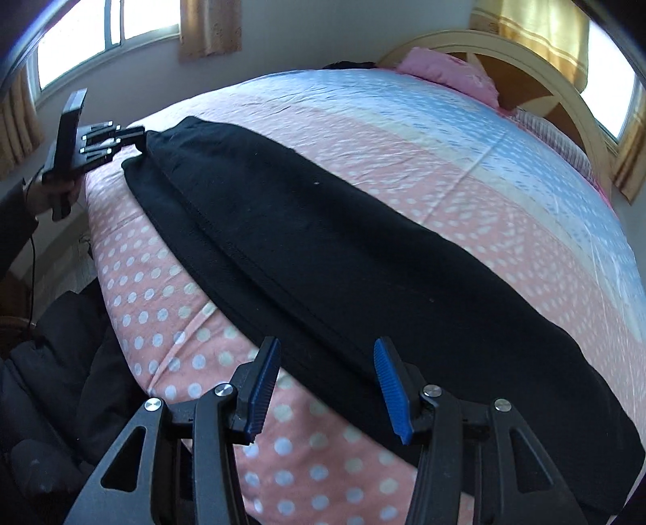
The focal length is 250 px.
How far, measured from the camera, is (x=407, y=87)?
706 millimetres

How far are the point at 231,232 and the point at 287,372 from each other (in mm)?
120

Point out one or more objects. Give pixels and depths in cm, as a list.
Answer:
- pants (323, 242): 18.7 cm

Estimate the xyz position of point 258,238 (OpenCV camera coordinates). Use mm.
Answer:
(-53, -31, 188)

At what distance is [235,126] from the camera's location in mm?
286

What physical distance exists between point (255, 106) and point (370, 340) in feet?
1.648

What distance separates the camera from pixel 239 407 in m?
0.069

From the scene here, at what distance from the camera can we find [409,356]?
0.141 metres

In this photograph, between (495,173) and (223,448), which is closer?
(223,448)

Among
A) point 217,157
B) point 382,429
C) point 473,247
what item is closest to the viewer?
point 382,429

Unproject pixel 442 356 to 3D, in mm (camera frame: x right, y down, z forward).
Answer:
(75, 51, 140)

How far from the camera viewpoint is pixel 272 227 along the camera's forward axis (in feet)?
0.636

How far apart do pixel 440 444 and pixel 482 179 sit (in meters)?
0.379

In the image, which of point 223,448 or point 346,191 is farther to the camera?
point 346,191

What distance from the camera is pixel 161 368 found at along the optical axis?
12.8 centimetres

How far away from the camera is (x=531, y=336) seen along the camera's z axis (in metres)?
0.140

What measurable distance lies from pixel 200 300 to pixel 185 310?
0.013 metres

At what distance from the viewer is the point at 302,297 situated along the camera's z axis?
0.161 m
